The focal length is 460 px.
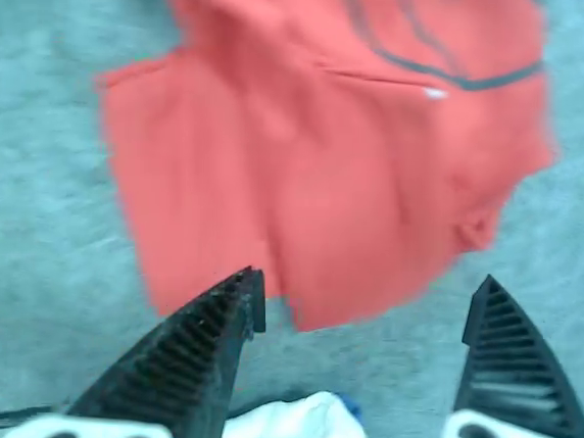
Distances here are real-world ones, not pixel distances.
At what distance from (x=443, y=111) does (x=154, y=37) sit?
4.96 inches

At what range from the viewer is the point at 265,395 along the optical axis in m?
0.26

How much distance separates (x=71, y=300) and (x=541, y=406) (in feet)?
0.62

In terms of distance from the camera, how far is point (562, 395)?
3.39 inches

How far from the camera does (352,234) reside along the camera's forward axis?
228mm

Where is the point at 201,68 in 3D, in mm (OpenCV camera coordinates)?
(-35, -58, 178)

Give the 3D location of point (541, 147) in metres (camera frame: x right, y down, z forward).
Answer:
(0.126, -0.036, 0.235)

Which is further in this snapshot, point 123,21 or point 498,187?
point 498,187

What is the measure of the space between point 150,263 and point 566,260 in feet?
0.78

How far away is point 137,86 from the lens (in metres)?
0.17

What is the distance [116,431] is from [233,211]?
138 millimetres

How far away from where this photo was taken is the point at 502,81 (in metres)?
0.21

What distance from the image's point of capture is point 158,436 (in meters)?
0.07

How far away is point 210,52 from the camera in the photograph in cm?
17.6

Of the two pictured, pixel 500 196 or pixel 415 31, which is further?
pixel 500 196

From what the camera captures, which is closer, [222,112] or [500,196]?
[222,112]

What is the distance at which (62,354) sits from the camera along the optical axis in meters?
0.22

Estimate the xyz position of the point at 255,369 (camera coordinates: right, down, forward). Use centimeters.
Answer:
(-2.0, 8.2, 25.3)

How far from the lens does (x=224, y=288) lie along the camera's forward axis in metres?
0.12

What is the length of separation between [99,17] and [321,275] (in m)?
0.15
